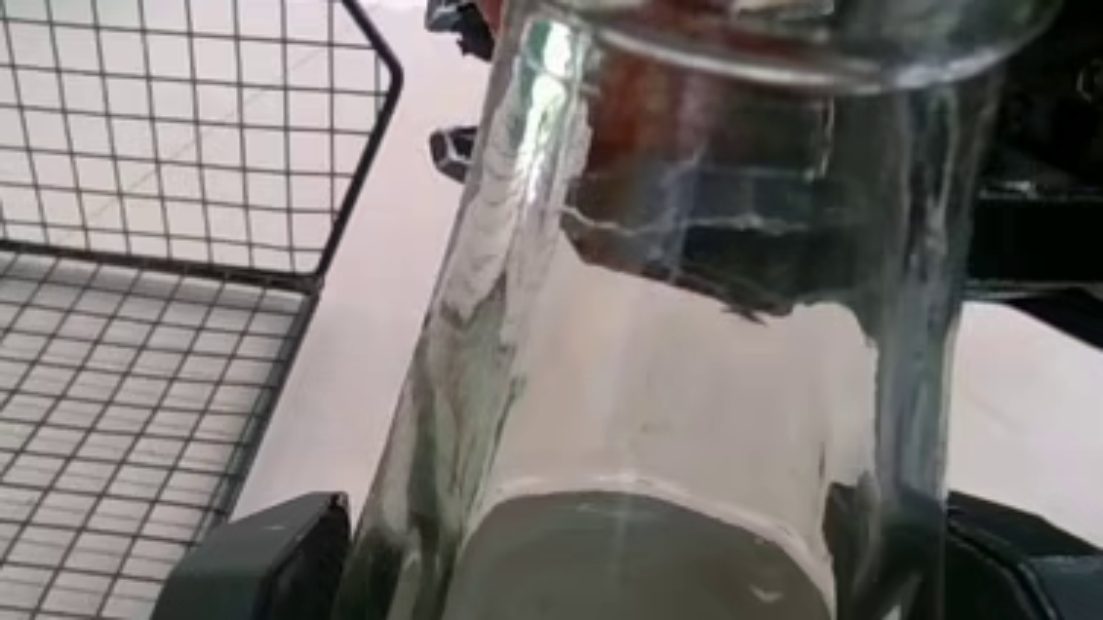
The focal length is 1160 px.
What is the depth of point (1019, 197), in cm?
13.9
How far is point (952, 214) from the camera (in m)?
0.072
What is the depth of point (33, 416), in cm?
28.7
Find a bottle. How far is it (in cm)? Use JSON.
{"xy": [724, 33], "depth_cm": 6.4}
